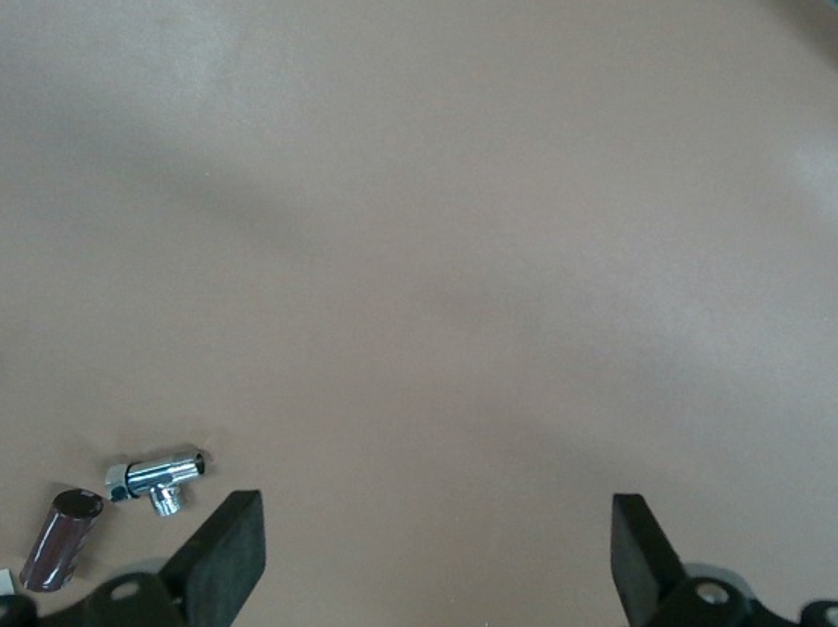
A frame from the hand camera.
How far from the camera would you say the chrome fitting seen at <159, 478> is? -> 387 millimeters.
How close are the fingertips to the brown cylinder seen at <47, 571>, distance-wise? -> 365 millimeters.
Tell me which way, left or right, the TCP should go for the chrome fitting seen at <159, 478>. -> Left.
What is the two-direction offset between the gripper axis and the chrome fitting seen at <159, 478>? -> Left: 198 millimeters, down: 73 millimeters.
